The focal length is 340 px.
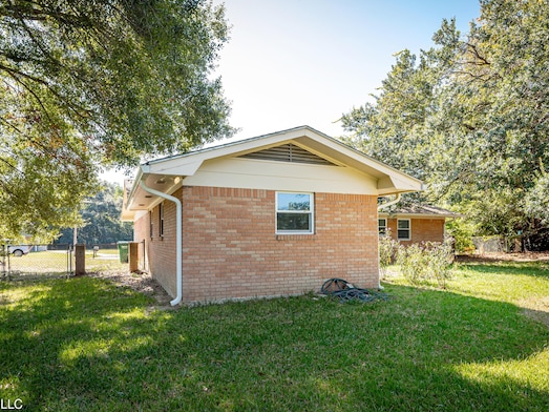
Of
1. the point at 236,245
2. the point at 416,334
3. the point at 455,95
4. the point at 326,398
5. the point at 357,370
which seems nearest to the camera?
the point at 326,398

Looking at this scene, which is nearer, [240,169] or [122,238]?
[240,169]

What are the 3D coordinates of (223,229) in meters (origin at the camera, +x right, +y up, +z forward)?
(-1.13, -0.51, 7.44)

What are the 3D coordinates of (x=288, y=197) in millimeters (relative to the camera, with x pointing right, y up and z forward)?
(324, 220, 8289)

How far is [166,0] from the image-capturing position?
5998 millimetres

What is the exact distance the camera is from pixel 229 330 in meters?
5.41

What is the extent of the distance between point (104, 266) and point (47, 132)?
28.7ft

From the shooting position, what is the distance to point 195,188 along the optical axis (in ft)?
23.7

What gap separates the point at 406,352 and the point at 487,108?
11.1 m

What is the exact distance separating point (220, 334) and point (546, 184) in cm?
1068

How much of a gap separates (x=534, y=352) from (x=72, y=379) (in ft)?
19.0

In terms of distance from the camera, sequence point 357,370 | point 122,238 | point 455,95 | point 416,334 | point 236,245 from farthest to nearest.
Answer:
point 122,238
point 455,95
point 236,245
point 416,334
point 357,370

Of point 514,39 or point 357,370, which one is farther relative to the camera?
point 514,39

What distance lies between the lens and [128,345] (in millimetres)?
4776

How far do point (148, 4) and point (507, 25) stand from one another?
1240cm

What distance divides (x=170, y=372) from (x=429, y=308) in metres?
5.46

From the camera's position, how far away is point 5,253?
12.4m

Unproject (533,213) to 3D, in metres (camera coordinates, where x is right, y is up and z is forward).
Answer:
(8.63, -0.26, 11.61)

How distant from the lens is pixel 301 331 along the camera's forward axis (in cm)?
545

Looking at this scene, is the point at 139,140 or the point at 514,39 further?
the point at 514,39

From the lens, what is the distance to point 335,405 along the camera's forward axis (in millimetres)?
3288

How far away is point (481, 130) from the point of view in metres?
11.7

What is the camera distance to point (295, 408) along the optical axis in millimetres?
3232
